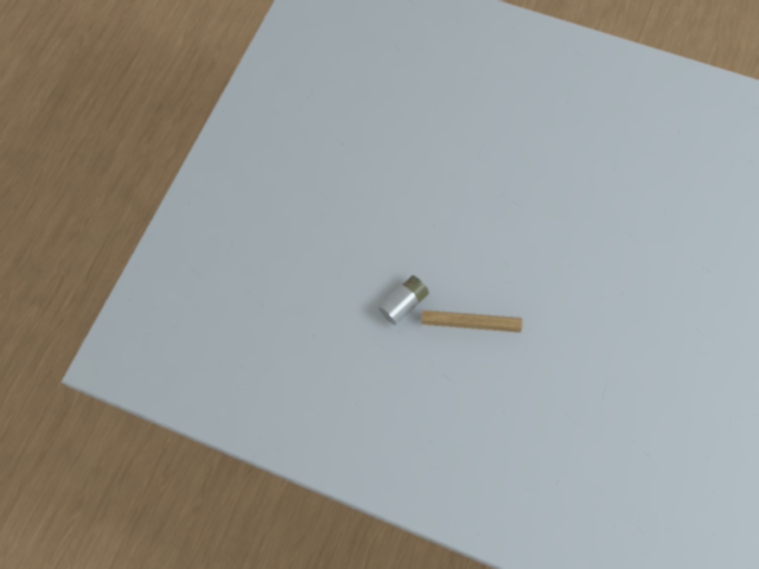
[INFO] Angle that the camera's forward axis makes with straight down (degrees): 22
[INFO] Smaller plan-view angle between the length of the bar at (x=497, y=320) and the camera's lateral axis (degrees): 6
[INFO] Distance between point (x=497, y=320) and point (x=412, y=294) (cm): 11
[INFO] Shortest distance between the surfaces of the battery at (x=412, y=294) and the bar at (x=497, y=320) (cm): 1
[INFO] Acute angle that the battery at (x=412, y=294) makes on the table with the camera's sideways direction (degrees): 44
